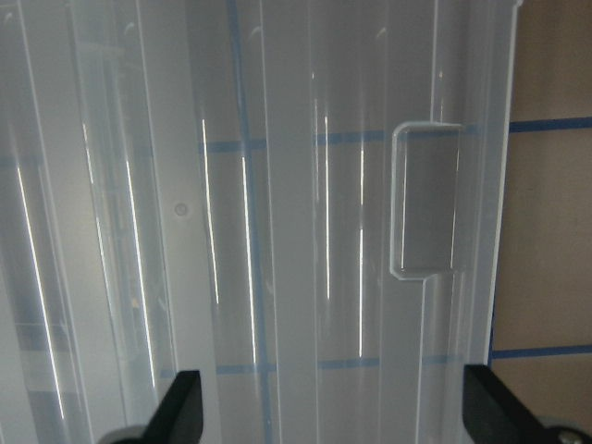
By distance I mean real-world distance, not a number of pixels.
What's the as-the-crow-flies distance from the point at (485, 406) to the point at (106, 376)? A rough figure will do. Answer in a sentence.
The point at (106, 376) lies at a distance from the point at (485, 406) of about 44 cm.
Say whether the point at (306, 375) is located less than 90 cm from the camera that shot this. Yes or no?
yes
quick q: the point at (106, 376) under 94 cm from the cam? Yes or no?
yes
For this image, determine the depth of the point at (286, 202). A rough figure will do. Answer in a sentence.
From the viewpoint of this photo, the point at (286, 202) is 42 cm away.
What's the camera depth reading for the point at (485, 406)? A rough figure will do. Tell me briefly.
The point at (485, 406) sits 13 cm from the camera.
